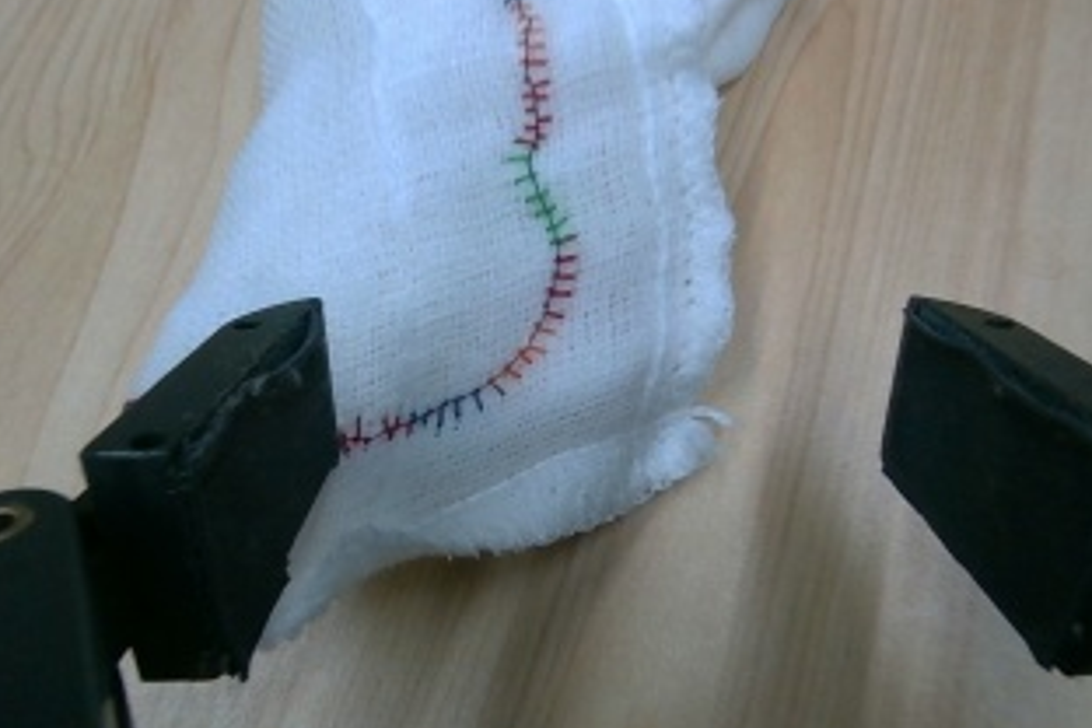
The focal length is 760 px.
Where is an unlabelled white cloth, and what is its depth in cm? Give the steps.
Pixel: (519, 260)
Endpoints: (210, 243), (728, 327)
Size in pixels = sqrt((728 - 210)^2 + (327 - 243)^2) = 525 px
Actual size: about 7.7 cm
Depth = focal length * actual size / size in pixels = 760 * 7.7 / 525 = 11.1 cm
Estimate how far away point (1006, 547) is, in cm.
7.9
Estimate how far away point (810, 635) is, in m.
0.110
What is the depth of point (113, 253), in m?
0.145
